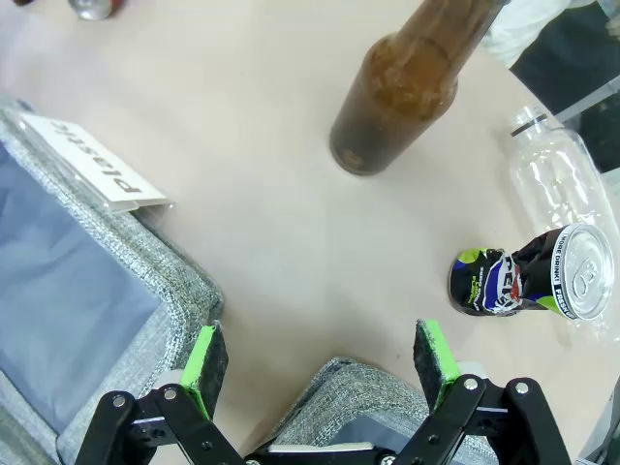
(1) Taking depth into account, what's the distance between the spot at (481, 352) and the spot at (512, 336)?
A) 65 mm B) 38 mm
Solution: B
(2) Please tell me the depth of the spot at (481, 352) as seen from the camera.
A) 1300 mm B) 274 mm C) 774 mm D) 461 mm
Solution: B
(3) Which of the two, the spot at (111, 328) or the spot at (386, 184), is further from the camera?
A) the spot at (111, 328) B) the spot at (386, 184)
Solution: B
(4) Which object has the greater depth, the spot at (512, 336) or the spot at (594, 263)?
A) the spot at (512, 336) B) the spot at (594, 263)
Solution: A
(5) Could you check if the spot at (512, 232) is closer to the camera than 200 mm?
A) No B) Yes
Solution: A
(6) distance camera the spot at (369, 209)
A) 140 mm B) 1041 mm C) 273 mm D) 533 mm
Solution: C
